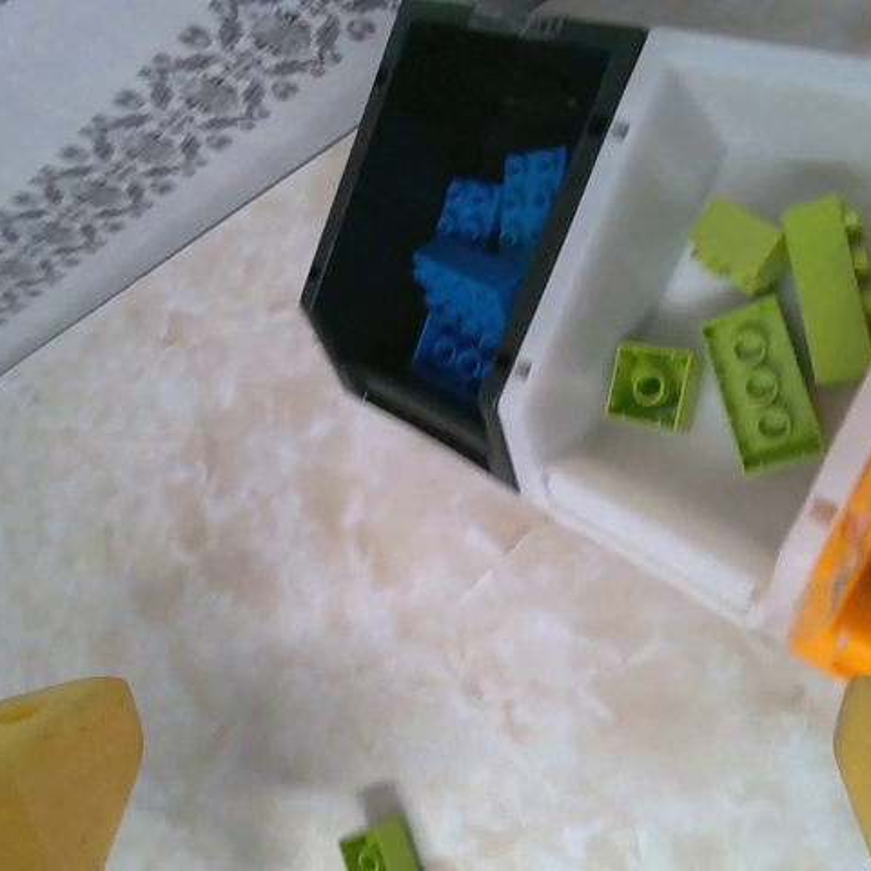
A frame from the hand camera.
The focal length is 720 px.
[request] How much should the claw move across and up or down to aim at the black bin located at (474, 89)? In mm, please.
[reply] 4 left and 77 up
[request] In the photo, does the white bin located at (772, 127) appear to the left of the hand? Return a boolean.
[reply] false
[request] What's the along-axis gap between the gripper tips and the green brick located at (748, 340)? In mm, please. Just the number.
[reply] 202
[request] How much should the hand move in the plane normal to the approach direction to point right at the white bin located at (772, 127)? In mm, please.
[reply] 104 right and 64 up
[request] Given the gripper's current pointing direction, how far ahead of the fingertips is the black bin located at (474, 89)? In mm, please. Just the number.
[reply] 308
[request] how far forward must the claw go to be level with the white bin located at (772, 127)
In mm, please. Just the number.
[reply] 212
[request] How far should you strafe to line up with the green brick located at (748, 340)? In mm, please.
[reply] 104 right
